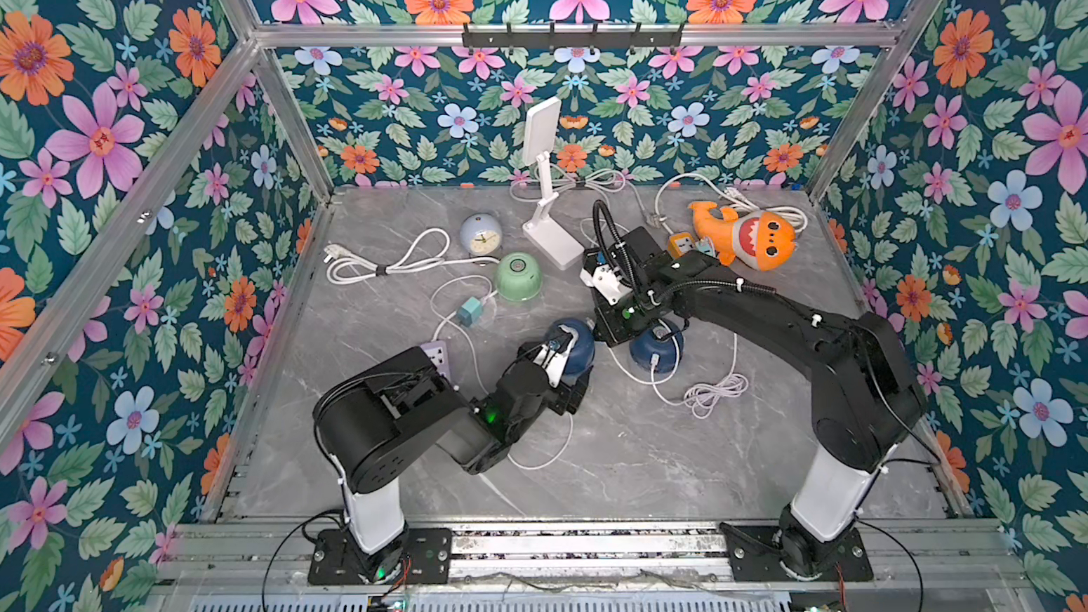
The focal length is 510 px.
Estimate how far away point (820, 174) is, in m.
1.210
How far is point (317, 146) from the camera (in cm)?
116.9
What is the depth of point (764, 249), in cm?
102.9
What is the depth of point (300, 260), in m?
1.158
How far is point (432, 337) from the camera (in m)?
0.971
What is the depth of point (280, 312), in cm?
107.5
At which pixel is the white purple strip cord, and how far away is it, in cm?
(429, 249), 111.6 cm
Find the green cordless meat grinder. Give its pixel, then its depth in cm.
(519, 275), 94.5 cm
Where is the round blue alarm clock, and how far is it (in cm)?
(481, 234), 104.2 cm
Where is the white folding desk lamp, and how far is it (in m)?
(541, 123), 0.867 m
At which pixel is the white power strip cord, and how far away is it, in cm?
(735, 198), 117.9 cm
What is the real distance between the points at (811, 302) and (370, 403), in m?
0.895
